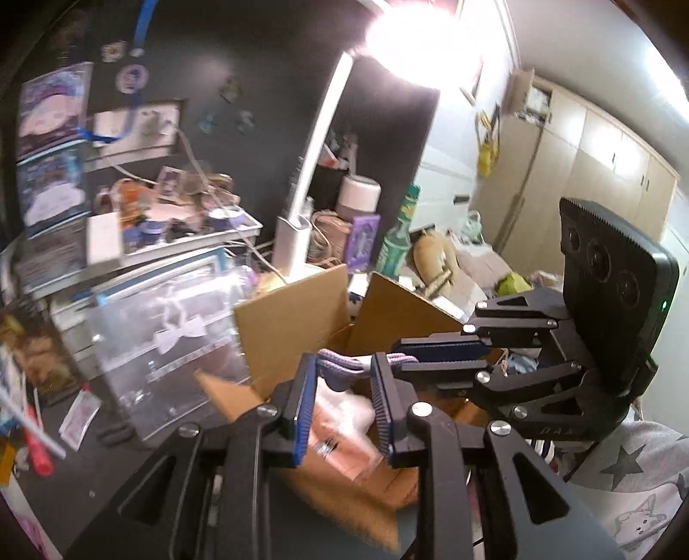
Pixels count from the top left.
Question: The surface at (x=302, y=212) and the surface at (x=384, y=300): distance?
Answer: 30.8 cm.

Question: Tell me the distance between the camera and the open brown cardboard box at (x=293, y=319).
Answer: 22.6 cm.

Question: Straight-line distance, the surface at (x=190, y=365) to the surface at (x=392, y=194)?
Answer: 53.5 cm.

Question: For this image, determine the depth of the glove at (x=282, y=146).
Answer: Not visible.

